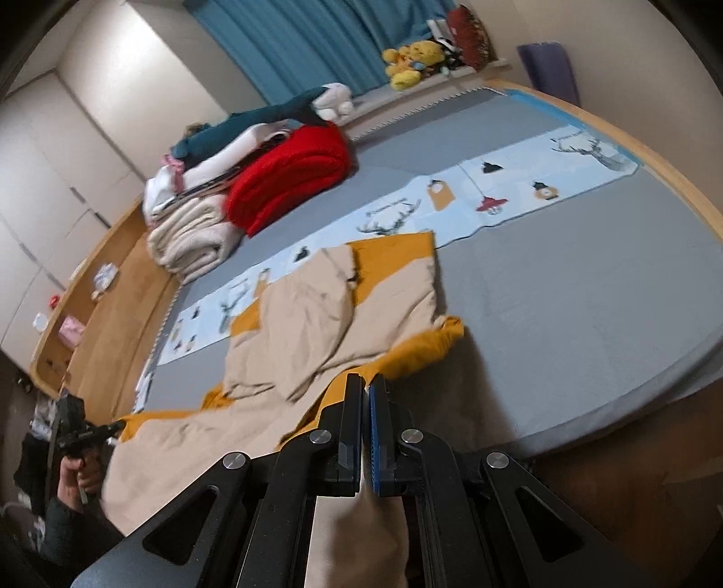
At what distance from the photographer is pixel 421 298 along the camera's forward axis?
46.5 centimetres

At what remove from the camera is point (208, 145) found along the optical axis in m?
1.009

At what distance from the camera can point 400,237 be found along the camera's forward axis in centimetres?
60.8

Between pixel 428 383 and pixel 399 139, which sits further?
pixel 399 139

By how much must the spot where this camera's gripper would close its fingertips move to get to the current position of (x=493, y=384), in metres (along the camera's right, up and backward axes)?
(0.180, -0.071, -0.215)

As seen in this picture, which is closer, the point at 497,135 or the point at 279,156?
the point at 497,135

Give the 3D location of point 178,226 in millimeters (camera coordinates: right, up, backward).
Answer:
(-919, 400, -1139)

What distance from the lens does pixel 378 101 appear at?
1.166 m

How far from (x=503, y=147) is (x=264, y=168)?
2.765ft

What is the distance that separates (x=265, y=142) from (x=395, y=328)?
100.1 centimetres

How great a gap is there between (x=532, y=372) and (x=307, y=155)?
989mm

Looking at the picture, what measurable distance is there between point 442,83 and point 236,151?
1.058 meters

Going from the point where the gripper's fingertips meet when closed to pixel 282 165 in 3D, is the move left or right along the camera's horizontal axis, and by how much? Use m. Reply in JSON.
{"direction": "left", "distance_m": 0.303}

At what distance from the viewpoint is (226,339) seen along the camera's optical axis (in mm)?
782

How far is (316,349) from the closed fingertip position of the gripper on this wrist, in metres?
0.366

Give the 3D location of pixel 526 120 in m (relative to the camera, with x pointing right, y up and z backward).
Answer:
(0.566, 0.642, -0.673)

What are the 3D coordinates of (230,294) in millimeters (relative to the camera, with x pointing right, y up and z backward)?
(-484, 44, -950)

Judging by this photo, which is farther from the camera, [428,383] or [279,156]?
[279,156]

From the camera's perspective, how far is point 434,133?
2.963 feet

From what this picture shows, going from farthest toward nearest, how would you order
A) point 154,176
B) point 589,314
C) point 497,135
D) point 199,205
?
point 154,176, point 199,205, point 497,135, point 589,314

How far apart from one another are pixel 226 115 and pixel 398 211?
125.4cm

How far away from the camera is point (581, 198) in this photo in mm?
414

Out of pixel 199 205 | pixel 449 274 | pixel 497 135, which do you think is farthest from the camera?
pixel 199 205

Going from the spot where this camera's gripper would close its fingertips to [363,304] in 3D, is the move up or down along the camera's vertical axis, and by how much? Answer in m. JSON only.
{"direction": "up", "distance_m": 0.040}

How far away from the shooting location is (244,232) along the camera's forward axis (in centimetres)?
122.1

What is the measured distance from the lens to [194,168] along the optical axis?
1.054 meters

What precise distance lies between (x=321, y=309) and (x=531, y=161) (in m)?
0.642
